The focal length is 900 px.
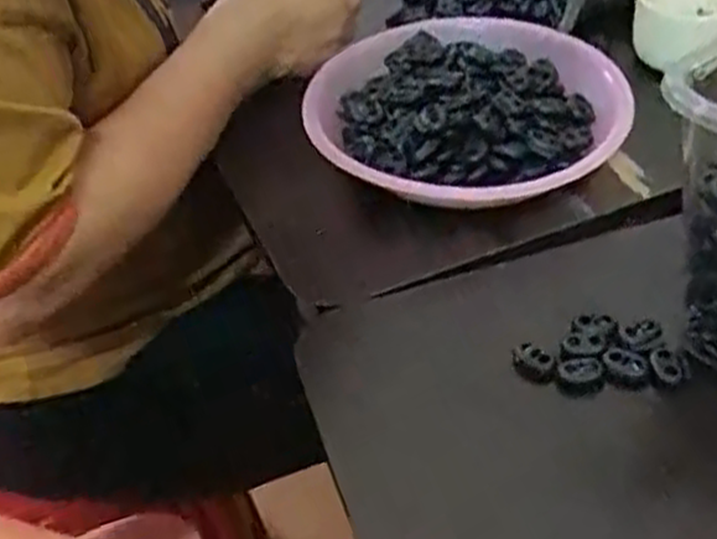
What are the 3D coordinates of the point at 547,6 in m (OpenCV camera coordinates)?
(0.139, -0.192, 0.656)

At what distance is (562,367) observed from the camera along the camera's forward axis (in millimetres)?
428

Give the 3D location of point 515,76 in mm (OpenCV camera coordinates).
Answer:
(99, -121, 563)

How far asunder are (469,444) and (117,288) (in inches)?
11.25

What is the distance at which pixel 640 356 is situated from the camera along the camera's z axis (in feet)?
1.396

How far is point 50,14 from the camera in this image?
42.1cm

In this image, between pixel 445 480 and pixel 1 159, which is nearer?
pixel 445 480

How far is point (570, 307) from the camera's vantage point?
44.3cm

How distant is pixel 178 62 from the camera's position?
0.565m

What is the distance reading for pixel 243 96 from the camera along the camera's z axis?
600 millimetres

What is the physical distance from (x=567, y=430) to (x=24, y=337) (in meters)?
0.353

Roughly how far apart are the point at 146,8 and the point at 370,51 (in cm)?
14.4

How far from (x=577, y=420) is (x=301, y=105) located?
26.5 centimetres

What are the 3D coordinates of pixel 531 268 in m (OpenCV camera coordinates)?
(0.091, -0.001, 0.467)

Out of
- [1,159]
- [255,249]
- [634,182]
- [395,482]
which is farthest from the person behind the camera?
[255,249]

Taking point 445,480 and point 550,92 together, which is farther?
point 550,92

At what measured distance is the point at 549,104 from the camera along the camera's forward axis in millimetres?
551

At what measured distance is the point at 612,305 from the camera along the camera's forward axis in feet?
1.458

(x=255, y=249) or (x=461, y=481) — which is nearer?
(x=461, y=481)

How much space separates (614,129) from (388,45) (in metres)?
0.163

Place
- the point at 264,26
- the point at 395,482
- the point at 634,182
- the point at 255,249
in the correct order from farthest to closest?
the point at 255,249 > the point at 264,26 > the point at 634,182 > the point at 395,482

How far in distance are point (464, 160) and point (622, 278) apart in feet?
0.387

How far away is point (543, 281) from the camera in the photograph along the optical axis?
458 millimetres
